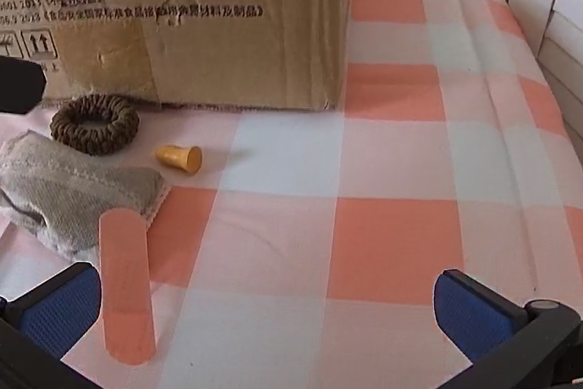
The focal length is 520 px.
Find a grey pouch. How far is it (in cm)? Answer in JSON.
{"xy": [72, 192], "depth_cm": 20.9}
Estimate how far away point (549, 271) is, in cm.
19.0
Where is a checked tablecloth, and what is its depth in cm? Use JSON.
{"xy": [392, 161], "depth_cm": 24.4}
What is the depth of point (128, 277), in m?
0.190
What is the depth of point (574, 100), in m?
0.348
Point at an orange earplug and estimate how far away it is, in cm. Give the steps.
Pixel: (181, 157)
Edge pixels: (156, 159), (202, 161)
Size in the image = √((202 − 156)² + (161 − 159)²) = 46 px
Real size ≈ 2.3 cm
Depth = focal length × real size / size in the image = 520 × 2.3 / 46 = 26.0 cm
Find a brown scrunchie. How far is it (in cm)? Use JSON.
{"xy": [94, 124], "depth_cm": 27.1}
